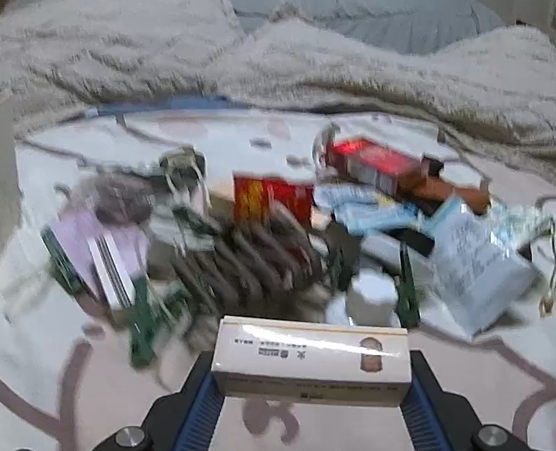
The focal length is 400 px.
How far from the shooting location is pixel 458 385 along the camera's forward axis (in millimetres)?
204

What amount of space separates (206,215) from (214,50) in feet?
1.658

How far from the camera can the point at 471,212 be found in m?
0.284

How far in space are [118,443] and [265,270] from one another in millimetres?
157

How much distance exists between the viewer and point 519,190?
44.7 cm

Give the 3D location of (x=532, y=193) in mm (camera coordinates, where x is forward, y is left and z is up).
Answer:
(443, -334, 49)

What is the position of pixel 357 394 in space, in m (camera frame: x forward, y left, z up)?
(0.100, -0.022, -0.047)

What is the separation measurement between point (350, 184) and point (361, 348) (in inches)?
10.96

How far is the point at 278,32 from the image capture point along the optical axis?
0.737 m

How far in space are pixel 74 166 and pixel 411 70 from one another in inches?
20.52

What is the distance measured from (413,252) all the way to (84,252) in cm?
23.7

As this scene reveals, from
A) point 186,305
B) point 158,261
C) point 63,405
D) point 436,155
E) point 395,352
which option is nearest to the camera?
point 395,352

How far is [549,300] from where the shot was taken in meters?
0.260

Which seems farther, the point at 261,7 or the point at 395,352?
the point at 261,7

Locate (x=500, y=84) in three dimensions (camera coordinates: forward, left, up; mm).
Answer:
(553, -364, 244)

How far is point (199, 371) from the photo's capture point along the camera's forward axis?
101 millimetres

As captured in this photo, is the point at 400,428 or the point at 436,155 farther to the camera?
the point at 436,155

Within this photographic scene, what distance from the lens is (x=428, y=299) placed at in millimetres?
271

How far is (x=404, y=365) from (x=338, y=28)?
0.916m

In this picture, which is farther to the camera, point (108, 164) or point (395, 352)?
point (108, 164)

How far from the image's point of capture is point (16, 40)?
475mm

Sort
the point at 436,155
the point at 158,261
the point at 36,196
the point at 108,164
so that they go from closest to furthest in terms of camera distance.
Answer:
the point at 158,261 < the point at 36,196 < the point at 108,164 < the point at 436,155

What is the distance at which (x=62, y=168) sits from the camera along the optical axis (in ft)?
1.264
